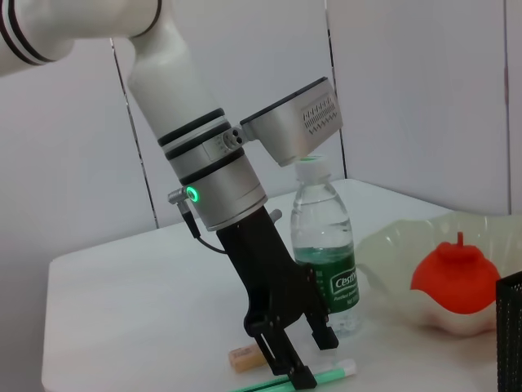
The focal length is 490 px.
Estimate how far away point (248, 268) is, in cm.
39.4
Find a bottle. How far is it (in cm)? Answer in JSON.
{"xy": [325, 245], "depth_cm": 46.1}
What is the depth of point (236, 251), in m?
0.39
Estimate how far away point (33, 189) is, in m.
0.84
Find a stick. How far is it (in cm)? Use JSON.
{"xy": [326, 374], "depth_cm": 42.5}
